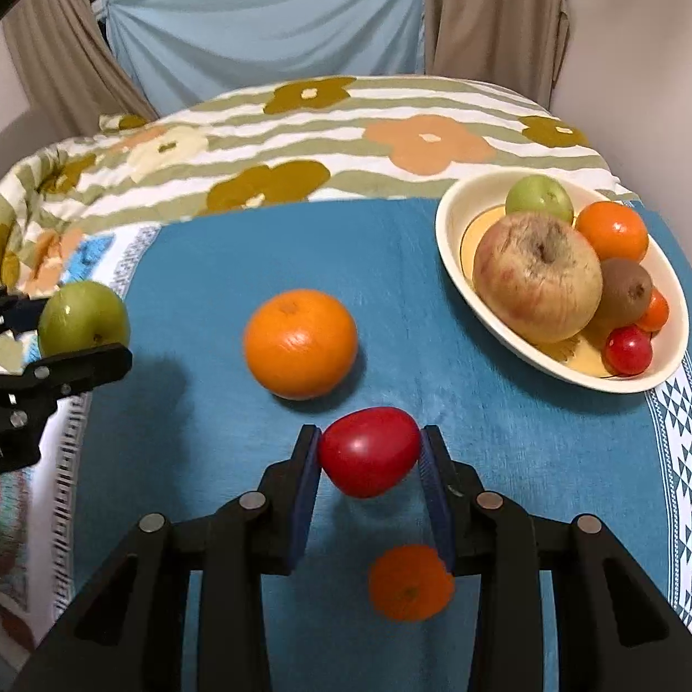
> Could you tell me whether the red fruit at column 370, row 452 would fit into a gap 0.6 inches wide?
no
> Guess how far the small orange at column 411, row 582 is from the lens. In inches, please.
It's about 4.4 inches away.
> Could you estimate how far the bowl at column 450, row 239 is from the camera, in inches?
Somewhere near 8.0 inches.
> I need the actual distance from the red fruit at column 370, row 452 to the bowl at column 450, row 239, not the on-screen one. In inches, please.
Close to 6.0 inches.
